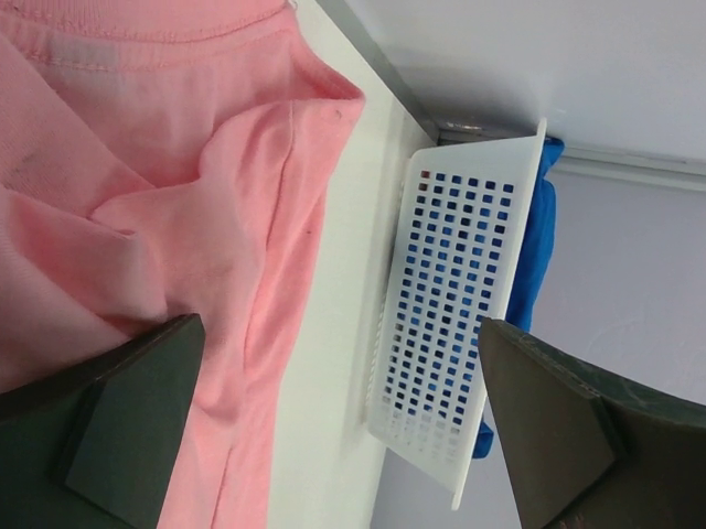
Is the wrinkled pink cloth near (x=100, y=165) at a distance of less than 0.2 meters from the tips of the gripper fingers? yes
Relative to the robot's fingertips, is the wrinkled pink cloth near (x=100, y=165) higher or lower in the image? higher
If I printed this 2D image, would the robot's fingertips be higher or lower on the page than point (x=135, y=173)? lower
